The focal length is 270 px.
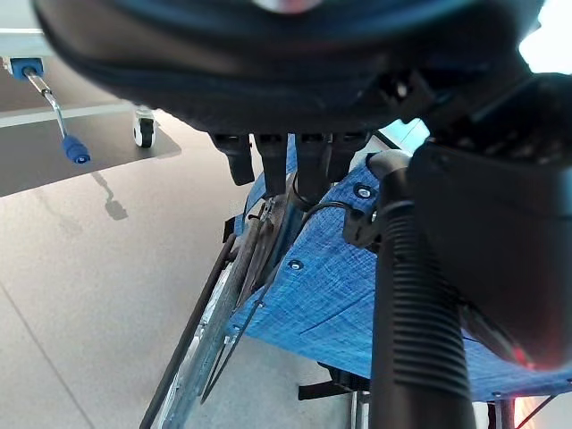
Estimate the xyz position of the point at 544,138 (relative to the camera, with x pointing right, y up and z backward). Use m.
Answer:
(0.043, 0.015, -0.047)

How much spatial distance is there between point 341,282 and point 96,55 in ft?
0.958

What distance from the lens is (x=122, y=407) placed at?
0.556 meters

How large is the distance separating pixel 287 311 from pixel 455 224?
36.2 centimetres

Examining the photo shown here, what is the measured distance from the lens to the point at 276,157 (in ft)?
0.393

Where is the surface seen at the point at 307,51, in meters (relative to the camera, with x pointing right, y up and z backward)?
(0.002, 0.032, -0.051)

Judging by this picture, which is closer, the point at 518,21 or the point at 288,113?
the point at 518,21

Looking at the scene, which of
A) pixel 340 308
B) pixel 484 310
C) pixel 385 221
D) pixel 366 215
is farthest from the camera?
pixel 340 308

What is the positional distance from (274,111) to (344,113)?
1.8 cm

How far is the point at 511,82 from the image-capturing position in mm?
50

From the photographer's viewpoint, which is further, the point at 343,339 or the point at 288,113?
the point at 343,339

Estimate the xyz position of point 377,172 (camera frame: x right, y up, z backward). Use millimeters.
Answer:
(41, 27, -140)

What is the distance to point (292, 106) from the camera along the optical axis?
0.066 m

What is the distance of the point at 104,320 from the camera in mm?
634

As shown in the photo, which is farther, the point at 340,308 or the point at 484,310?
the point at 340,308

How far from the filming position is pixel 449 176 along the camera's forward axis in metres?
0.058

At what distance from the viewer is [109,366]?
58.7cm

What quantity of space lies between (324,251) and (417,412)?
217 mm

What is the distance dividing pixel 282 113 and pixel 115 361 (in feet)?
2.424

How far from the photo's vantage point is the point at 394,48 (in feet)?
0.166

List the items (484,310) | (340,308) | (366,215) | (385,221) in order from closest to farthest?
(484,310)
(385,221)
(366,215)
(340,308)

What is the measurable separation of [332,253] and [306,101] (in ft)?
0.729

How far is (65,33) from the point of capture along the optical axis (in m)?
0.050
